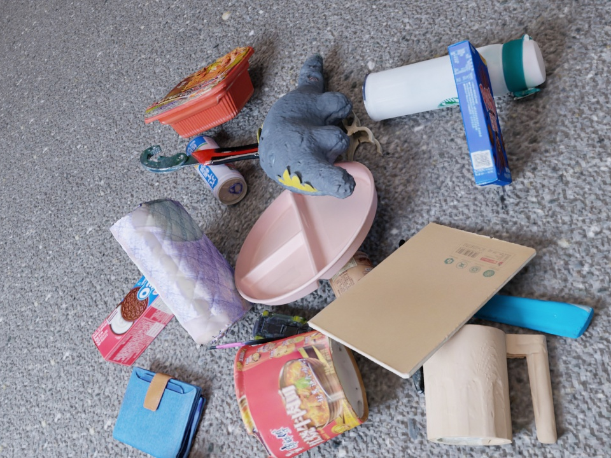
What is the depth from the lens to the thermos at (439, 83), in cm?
75.5
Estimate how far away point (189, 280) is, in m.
0.727
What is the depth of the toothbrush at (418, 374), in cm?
67.5
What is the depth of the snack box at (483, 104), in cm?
66.2
